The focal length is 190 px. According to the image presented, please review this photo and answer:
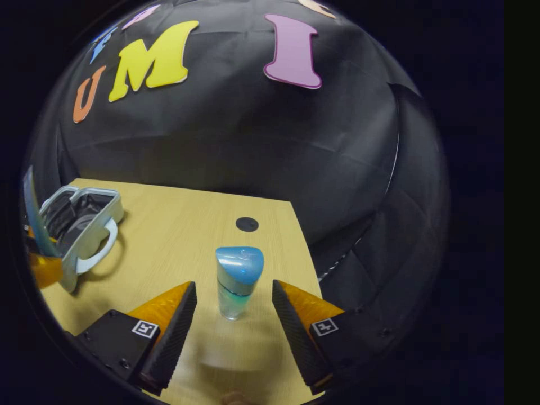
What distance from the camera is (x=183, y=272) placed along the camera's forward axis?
0.271m

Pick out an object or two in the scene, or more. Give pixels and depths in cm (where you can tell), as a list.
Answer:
- suitcase [82, 230]
- held tube [34, 214]
- blue cap [238, 281]
- wooden table [178, 236]: 34.9 cm

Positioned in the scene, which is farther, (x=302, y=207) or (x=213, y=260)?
(x=302, y=207)

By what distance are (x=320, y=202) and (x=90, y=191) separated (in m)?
0.747

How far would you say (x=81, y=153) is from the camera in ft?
1.425

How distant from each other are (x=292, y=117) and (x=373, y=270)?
70.3cm

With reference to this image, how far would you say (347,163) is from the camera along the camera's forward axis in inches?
23.52

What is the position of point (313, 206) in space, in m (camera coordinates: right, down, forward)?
(0.160, 0.012, 0.674)

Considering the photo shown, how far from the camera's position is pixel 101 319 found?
4.3 cm

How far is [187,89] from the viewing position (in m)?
0.420

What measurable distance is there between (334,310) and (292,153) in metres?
0.539

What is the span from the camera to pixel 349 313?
78 millimetres

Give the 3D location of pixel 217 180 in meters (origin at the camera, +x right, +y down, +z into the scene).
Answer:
(-0.170, -0.085, 0.595)

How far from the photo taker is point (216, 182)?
1.964ft

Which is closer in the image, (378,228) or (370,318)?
(370,318)

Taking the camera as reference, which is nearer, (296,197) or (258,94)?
(258,94)

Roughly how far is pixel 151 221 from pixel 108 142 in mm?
444

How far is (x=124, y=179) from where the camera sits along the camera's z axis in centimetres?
54.5
